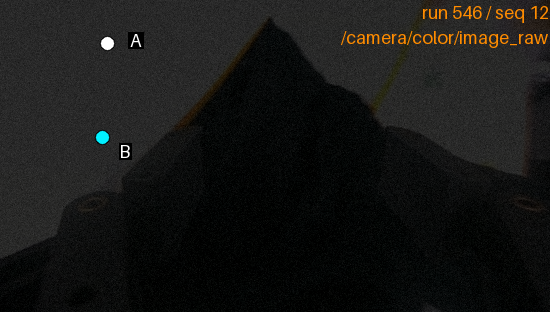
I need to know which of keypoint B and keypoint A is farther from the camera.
keypoint A
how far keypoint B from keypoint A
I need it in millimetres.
109 mm
